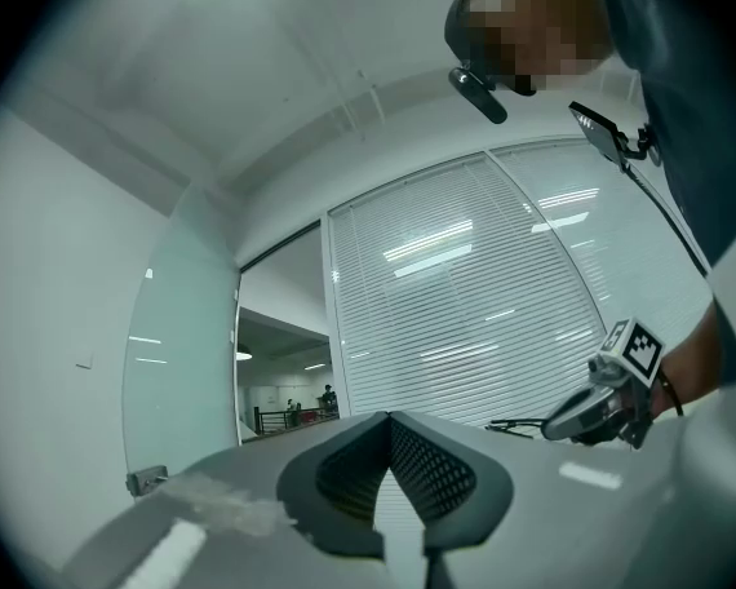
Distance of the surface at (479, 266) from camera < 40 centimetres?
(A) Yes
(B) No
B
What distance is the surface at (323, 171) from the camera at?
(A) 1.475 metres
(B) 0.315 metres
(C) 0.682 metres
A
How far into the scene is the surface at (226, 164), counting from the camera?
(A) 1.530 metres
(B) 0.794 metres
A
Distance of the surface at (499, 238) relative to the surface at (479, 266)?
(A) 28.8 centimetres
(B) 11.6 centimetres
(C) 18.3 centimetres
C
